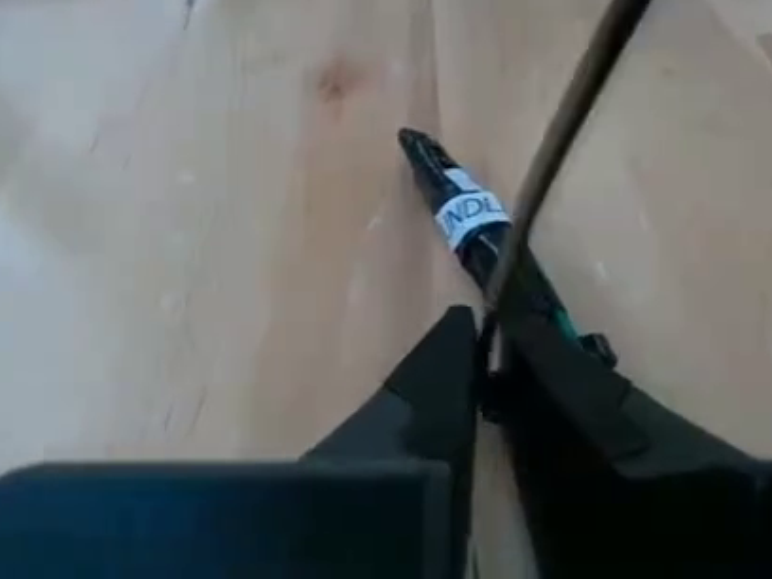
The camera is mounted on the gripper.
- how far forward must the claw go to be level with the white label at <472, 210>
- About 1.8 centimetres.
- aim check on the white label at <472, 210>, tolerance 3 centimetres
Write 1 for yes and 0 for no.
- 1
